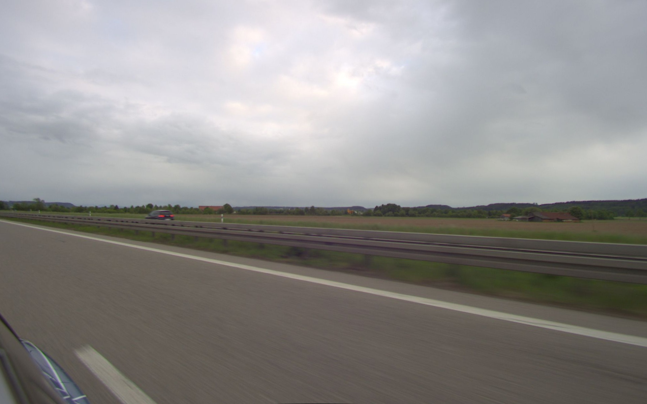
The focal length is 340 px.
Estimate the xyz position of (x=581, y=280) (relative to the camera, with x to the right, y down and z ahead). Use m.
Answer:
(4.65, 1.38, 5.94)

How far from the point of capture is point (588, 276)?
197 inches

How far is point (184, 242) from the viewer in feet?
44.3

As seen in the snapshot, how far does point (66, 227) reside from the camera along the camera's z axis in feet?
83.8

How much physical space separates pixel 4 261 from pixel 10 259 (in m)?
0.50

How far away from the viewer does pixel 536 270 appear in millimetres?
5430

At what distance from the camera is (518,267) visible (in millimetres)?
5576

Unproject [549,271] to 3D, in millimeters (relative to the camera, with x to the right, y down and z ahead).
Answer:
(3634, 1075, 5283)

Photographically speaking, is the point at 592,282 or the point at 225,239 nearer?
the point at 592,282

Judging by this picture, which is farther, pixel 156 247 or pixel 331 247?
pixel 156 247

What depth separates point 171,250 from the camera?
11838 mm

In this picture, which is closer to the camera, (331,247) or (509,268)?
(509,268)

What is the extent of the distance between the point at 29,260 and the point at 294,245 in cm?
768

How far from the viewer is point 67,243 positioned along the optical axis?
14.6 metres

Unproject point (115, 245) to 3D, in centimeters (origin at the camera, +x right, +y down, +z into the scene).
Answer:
(-827, 176, 1370)

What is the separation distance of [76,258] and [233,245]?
15.4ft

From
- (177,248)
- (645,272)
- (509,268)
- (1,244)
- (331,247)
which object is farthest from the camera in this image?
(1,244)

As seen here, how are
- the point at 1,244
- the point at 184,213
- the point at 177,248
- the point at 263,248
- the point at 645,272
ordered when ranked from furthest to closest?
the point at 184,213, the point at 1,244, the point at 177,248, the point at 263,248, the point at 645,272

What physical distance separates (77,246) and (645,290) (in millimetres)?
16977

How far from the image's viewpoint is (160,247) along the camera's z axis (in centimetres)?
1251

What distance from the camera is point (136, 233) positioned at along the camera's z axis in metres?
17.2

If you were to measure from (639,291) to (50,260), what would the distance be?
13527 mm

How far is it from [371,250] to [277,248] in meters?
4.32
